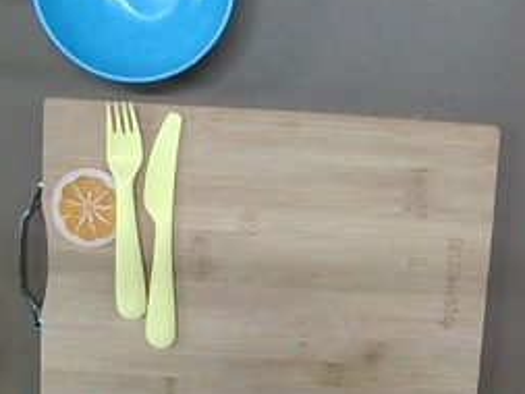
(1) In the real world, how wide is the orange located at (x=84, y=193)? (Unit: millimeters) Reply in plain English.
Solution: The orange located at (x=84, y=193) is roughly 47 mm across.
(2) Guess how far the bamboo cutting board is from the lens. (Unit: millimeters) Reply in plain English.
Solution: Measured from the camera, the bamboo cutting board is 590 mm away.
